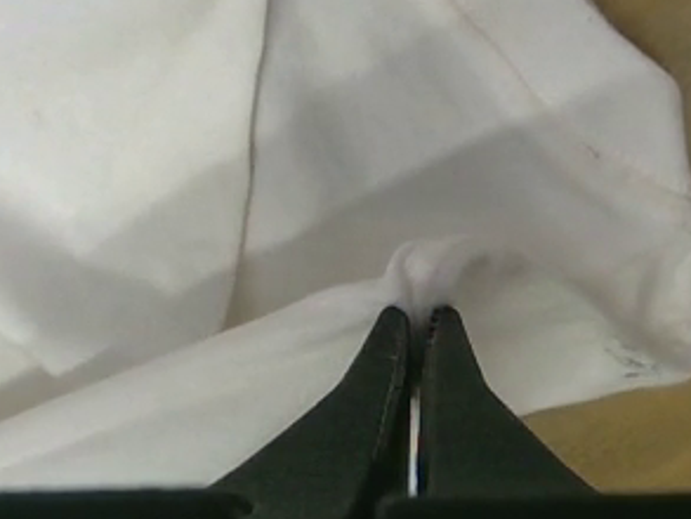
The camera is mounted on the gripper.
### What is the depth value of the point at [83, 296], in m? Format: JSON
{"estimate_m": 0.247}

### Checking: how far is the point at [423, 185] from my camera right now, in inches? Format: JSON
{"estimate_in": 8.2}

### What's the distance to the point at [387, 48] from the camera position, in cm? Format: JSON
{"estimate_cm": 19.6}

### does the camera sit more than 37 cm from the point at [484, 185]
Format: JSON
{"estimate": false}

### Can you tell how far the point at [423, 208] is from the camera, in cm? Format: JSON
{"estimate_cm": 21.0}

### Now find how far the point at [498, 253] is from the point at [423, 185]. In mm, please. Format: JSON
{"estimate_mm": 23}

